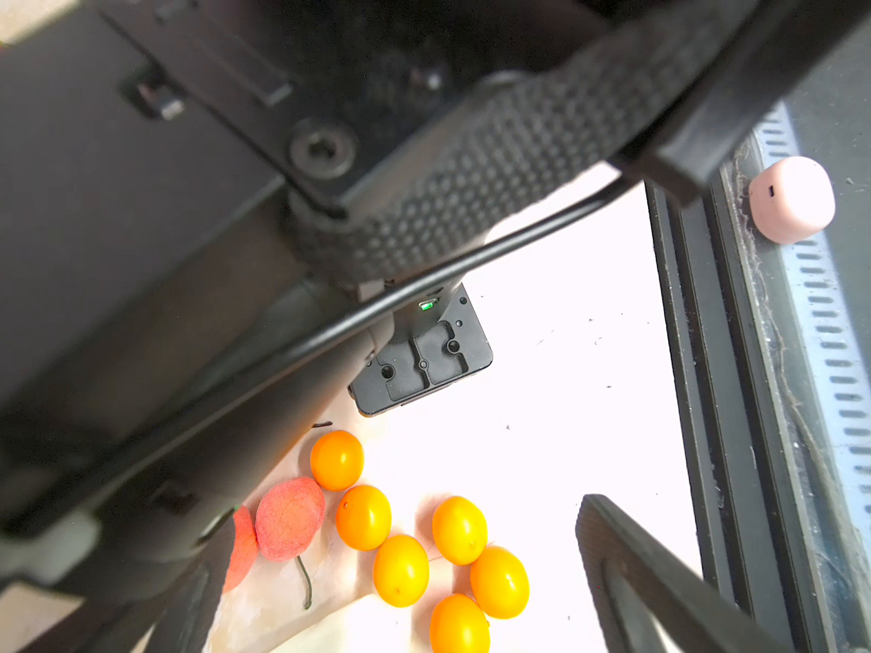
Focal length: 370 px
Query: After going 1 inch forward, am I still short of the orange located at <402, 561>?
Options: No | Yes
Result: Yes
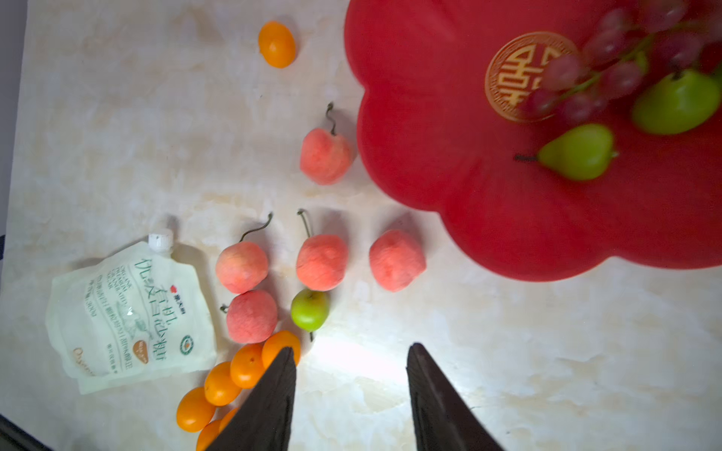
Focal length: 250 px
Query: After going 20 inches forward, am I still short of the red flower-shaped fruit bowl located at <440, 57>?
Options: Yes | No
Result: No
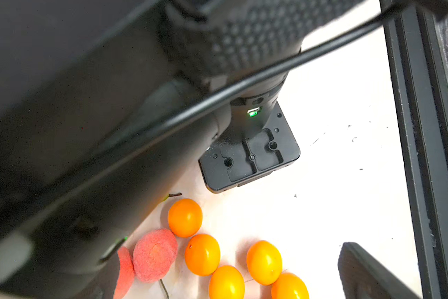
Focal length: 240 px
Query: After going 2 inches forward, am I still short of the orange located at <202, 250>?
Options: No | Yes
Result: Yes
